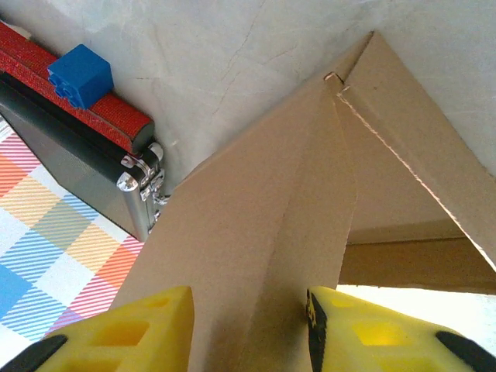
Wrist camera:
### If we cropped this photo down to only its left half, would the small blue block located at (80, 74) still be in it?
yes

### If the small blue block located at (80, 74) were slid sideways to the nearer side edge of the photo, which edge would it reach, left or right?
left

